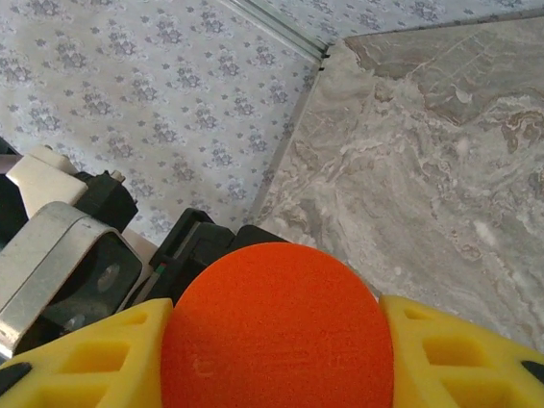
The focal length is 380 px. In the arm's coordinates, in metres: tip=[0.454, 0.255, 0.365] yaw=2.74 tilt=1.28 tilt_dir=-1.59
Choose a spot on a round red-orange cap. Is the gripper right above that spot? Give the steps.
Round red-orange cap: pixel (278, 326)
Going straight down, the gripper lands at: (273, 319)
Offset right in the image ≈ 0.011 m
Offset up in the image ≈ -0.006 m
Image right, in the arm's axes = (cos(yaw), sin(yaw)) = (cos(2.74), sin(2.74)) = (-0.920, 0.391)
Image up, in the arm's axes = (-sin(yaw), cos(yaw)) = (-0.391, -0.920)
Move = offset right × image right + offset up × image up = 0.011 × (-0.920, 0.391) + (-0.006) × (-0.391, -0.920) = (-0.008, 0.010) m
Goal = tip + move = (0.454, 0.255) + (-0.008, 0.010) = (0.446, 0.265) m
Length of the move = √((-0.008)² + 0.010²) = 0.013 m
Lined up (within 0.02 m)? 0.013 < 0.02, so yes
